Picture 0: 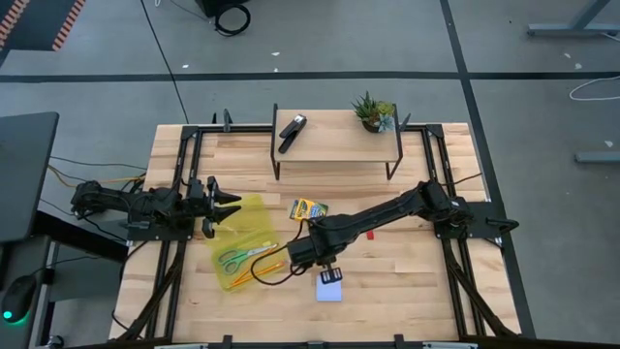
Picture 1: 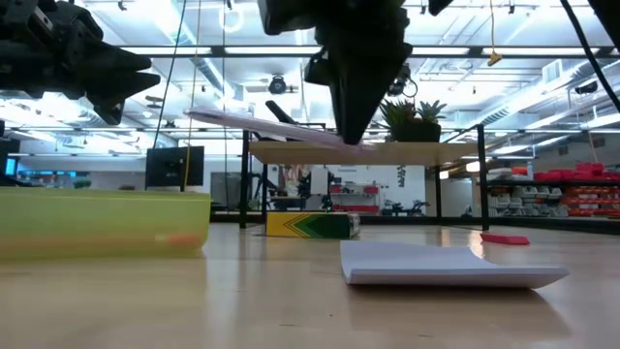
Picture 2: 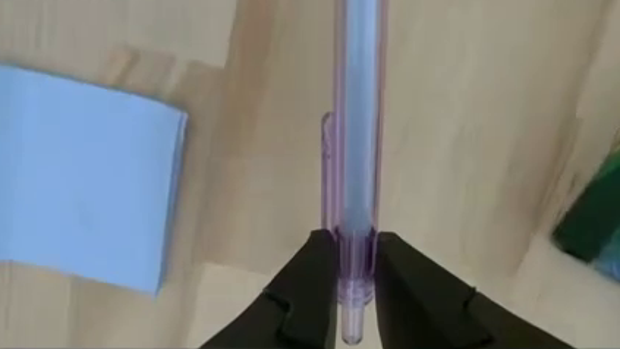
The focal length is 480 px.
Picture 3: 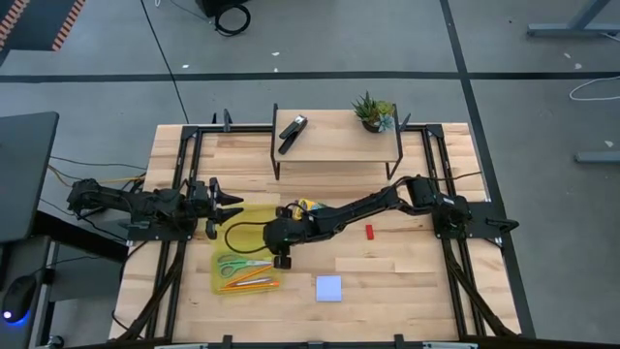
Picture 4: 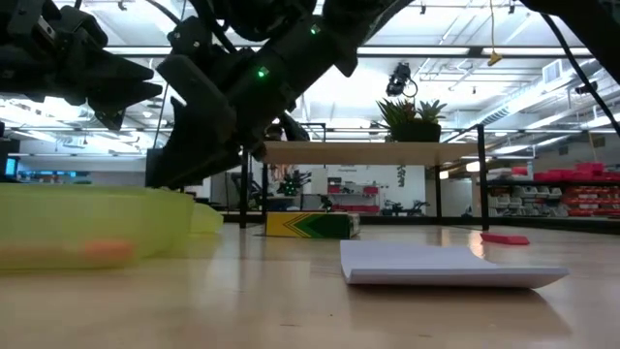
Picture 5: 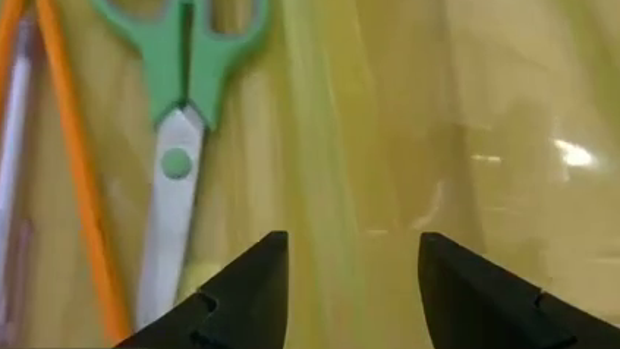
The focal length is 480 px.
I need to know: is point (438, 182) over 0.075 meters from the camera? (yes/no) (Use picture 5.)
Yes
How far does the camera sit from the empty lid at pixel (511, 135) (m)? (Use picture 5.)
0.174 meters
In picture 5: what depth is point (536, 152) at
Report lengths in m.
0.171 meters
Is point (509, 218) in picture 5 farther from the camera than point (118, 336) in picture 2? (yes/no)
No
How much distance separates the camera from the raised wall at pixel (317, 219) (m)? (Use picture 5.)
0.160 meters
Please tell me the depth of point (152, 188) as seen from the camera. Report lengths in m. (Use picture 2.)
0.180 meters
